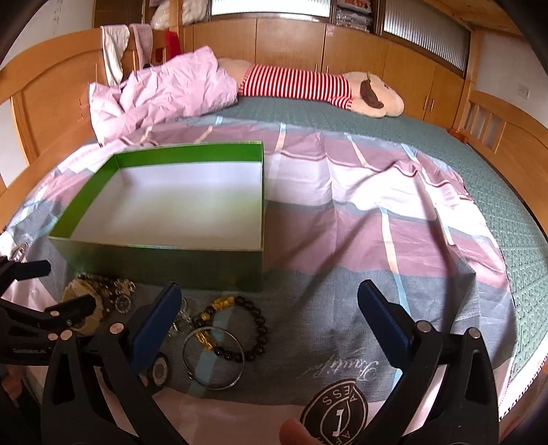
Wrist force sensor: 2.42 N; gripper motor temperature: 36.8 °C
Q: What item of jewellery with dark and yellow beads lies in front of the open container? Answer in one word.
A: Bracelet
Q: How much more distant than the patterned sheet near (343,212) is the striped plush toy near (343,89) (centimeters)?
A: 50.1
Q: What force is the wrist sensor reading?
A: The wrist sensor is reading 2.42 N.
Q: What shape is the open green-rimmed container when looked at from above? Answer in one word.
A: Rectangular
Q: What's the camera depth reading for the spot near (164,92) (centimeters)?
A: 52.9
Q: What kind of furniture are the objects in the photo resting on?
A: They are resting on a bed covered with a patterned sheet.
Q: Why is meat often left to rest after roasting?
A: Resting lets the juices redistribute so that less is lost when the meat is cut.
